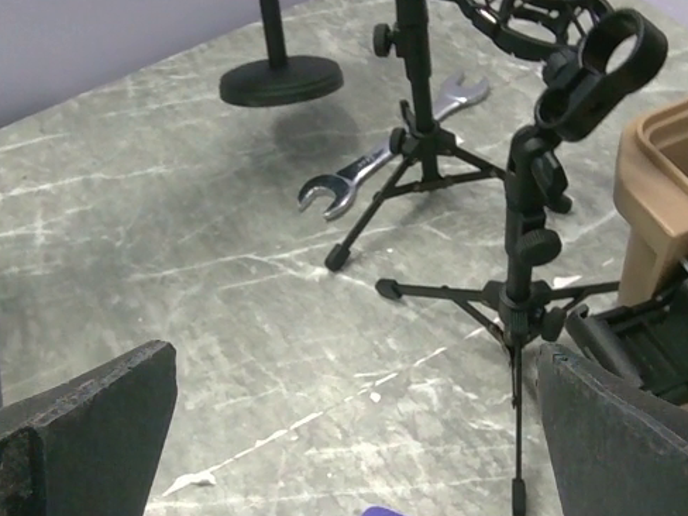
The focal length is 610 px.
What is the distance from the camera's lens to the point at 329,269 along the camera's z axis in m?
0.496

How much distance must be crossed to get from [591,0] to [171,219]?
38.6cm

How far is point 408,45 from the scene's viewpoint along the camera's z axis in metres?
0.410

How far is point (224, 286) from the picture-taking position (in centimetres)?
50.7

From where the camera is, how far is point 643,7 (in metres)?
0.630

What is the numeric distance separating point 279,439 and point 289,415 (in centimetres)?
1.8

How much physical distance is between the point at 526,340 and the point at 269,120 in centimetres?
37.5

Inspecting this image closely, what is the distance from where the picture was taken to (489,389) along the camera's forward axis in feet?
1.335

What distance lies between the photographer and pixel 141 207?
0.587 m

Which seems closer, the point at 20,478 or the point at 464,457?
the point at 20,478

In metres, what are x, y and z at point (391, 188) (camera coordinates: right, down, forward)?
(0.038, -0.055, 0.485)

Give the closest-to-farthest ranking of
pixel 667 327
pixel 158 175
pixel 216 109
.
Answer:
pixel 667 327, pixel 158 175, pixel 216 109

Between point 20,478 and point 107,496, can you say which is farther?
point 107,496

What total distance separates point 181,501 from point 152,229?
256mm

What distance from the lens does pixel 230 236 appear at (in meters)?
0.541

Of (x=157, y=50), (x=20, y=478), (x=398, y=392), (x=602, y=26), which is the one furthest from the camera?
(x=157, y=50)

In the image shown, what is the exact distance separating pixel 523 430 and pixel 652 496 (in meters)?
0.320

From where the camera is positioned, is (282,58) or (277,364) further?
(282,58)

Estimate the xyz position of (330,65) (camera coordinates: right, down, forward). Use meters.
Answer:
(-0.011, -0.170, 0.550)

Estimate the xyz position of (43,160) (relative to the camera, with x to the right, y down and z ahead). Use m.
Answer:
(-0.316, -0.103, 0.663)

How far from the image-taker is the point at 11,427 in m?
0.092

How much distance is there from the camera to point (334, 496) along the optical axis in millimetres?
383

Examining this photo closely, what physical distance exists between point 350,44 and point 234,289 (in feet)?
1.094
